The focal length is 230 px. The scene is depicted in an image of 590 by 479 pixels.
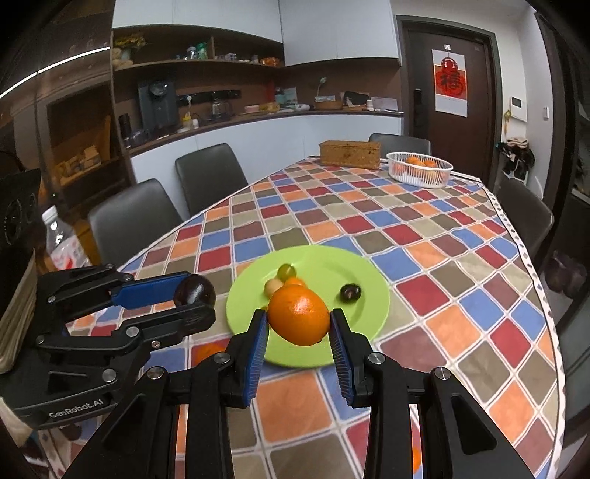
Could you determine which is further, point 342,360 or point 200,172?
point 200,172

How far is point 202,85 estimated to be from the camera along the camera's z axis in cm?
128.1

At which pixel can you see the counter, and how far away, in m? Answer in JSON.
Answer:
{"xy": [424, 236], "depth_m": 0.427}

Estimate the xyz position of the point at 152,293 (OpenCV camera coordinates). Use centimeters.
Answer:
(-9.7, 2.6, 12.7)

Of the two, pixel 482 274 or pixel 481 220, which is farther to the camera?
pixel 481 220

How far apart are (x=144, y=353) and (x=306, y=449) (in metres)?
0.176

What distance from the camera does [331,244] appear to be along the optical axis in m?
0.429

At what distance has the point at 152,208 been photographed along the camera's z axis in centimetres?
78.7

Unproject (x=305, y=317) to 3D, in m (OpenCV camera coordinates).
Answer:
(0.004, 0.031, 0.108)

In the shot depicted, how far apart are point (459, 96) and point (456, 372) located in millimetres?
2405

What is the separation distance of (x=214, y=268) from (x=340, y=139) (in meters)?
1.818

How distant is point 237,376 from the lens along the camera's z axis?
69mm

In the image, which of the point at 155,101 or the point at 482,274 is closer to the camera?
the point at 482,274

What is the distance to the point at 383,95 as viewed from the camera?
5.208 ft

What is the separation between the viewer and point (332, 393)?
20.3 cm

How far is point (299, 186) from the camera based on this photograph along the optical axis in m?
0.729

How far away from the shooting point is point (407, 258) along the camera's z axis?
0.373 metres

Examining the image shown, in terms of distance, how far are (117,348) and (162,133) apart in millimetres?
1549
